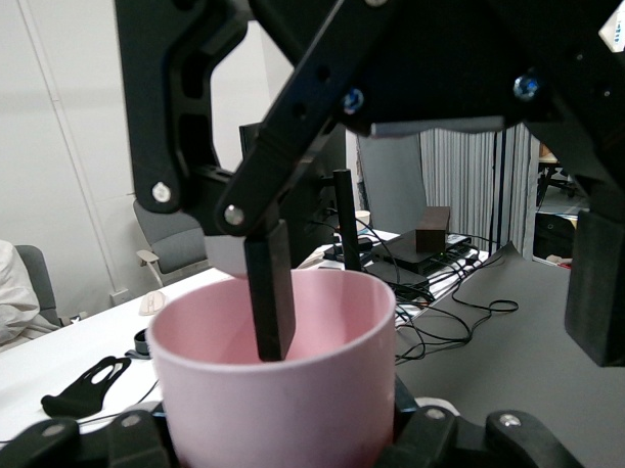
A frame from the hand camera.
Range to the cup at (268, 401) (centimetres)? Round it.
about 8 cm
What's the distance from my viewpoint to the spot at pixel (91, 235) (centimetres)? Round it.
about 206 cm
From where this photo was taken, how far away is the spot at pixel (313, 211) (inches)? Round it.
about 37 in
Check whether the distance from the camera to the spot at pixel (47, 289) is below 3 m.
yes
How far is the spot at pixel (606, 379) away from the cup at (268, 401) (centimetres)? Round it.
about 77 cm
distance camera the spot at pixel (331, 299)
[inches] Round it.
about 6 in
